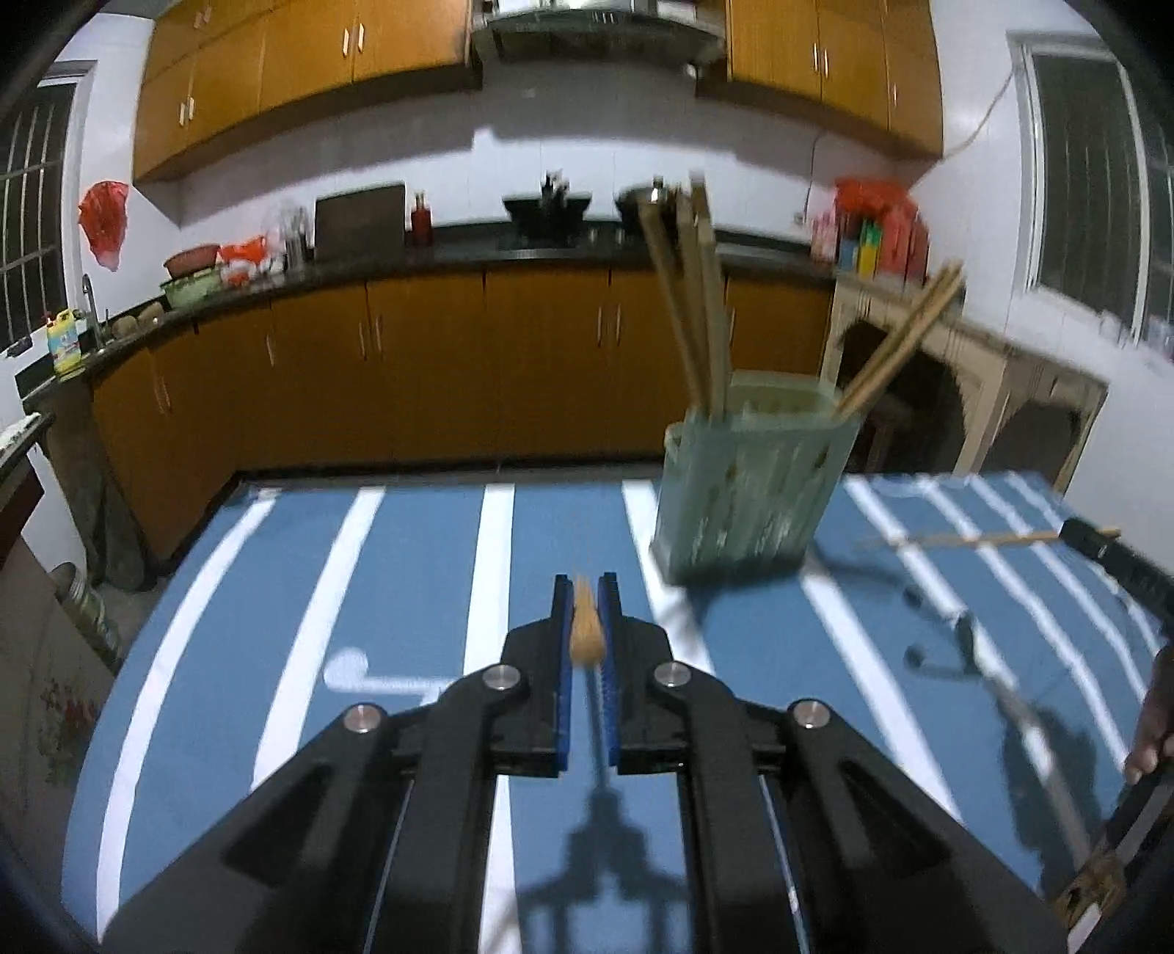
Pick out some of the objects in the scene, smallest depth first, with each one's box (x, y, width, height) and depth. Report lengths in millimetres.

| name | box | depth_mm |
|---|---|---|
| green plastic basket | [652, 371, 209, 213] | 292 |
| red plastic bag | [219, 235, 48, 31] | 1423 |
| red plastic bag | [835, 178, 83, 43] | 1440 |
| red sauce bottle | [410, 192, 23, 55] | 1535 |

